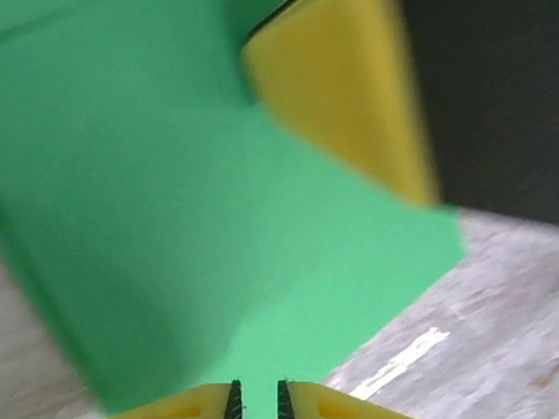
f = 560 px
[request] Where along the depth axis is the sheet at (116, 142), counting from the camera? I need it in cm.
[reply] Estimated at 9.3 cm.
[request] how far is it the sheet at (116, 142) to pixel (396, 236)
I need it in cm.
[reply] I get 7.2 cm.
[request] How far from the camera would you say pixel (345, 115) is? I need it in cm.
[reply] The camera is 8.2 cm from pixel (345, 115).
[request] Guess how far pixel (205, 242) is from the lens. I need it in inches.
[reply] Estimated at 4.2 in.
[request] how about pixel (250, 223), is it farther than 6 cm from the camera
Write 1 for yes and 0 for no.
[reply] 1
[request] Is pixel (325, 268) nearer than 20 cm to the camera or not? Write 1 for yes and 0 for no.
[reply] 1
